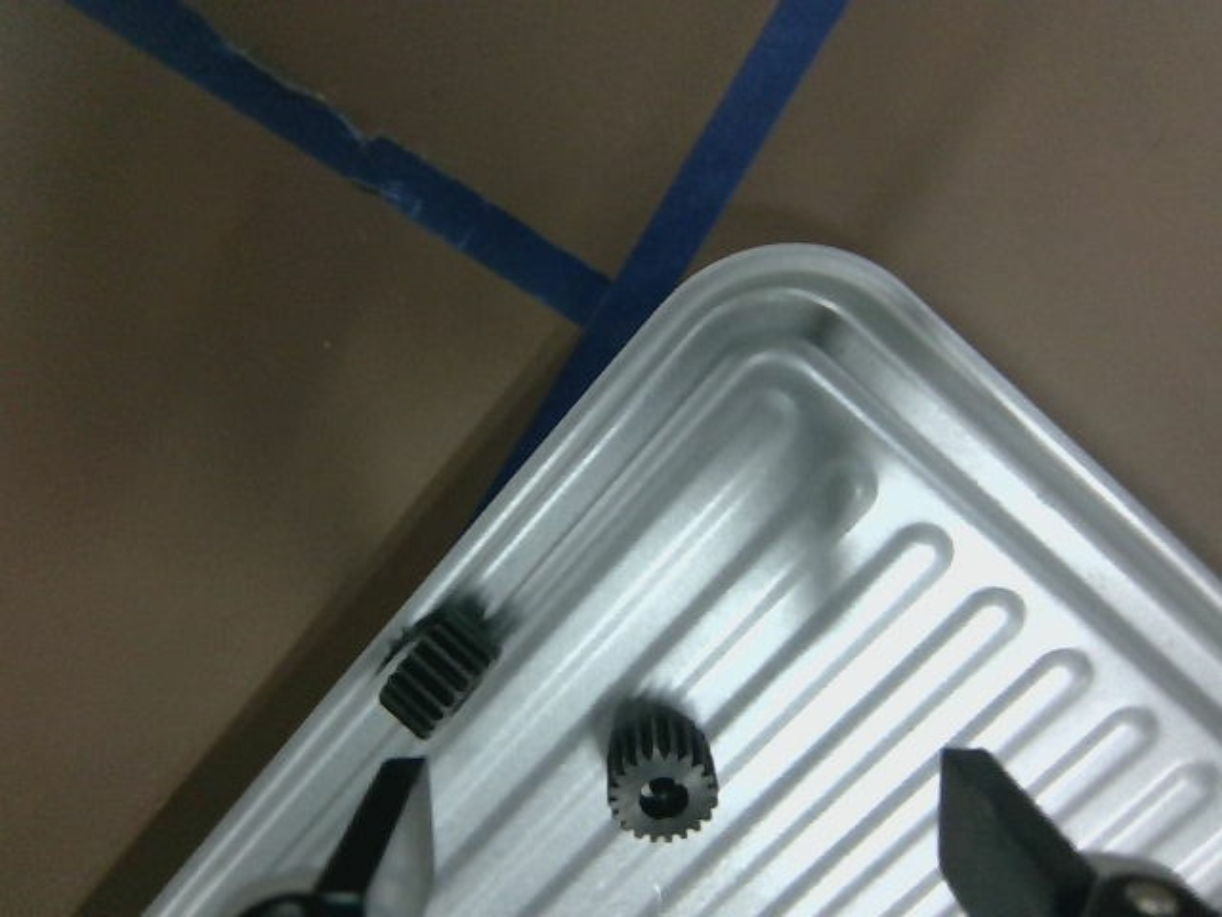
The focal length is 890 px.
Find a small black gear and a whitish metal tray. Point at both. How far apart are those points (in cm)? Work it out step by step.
Small black gear: pixel (659, 759), depth: about 16.8 cm
Whitish metal tray: pixel (799, 526), depth: about 16.9 cm
Difference across the image: about 5.1 cm
Depth difference = 16.9 - 16.8 = 0.1 cm
Total distance = sqrt(difference across the image^2 + depth difference^2) = sqrt(5.1^2 + 0.1^2) = 5.1 cm
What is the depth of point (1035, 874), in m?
0.113
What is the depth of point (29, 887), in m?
0.193
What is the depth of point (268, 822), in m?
0.183
